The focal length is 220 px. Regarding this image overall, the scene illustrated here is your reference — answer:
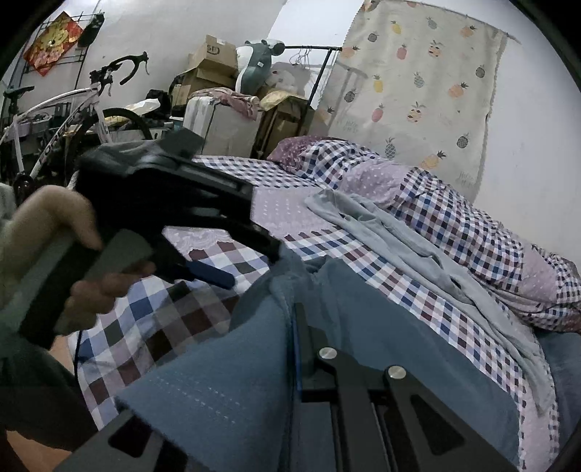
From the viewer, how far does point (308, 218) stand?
0.561m

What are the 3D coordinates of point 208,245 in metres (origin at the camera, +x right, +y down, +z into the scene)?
(-0.111, -0.009, 0.303)

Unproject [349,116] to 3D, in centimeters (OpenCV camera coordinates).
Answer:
(41.8, -89.7, 124.0)

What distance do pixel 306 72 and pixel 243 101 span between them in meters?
0.712

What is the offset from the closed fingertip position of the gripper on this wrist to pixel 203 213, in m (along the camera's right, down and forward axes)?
(-0.059, -0.063, 0.016)

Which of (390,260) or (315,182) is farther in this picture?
(315,182)

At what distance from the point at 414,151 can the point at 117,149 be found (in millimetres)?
1380

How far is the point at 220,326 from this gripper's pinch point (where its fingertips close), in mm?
107

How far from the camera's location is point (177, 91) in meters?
1.180

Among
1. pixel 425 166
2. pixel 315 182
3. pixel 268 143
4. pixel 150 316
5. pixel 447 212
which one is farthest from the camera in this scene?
pixel 268 143

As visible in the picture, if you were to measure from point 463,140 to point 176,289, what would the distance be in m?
1.449

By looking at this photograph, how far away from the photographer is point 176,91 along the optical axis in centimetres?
118.8

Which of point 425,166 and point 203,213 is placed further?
point 425,166

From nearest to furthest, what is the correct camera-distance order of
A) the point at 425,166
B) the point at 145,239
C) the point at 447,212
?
the point at 145,239
the point at 447,212
the point at 425,166

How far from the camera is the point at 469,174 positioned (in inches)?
34.59

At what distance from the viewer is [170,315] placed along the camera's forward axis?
197 millimetres

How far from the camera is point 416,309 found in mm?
353

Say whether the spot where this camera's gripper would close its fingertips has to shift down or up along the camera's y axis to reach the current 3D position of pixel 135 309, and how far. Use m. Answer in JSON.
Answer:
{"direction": "down", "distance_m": 0.025}

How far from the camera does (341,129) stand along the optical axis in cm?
130.5

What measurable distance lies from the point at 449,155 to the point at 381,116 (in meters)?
0.482

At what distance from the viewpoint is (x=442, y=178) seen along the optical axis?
99.2 centimetres

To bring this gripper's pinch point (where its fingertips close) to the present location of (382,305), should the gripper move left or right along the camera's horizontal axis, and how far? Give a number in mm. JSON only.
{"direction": "right", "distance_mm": 129}

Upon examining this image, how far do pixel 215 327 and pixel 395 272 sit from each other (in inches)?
16.13

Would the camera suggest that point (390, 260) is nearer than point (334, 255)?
No

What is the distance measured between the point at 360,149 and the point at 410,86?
2.054ft

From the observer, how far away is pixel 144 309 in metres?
0.195

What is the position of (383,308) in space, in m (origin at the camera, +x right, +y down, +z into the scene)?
(0.130, 0.077, 0.274)
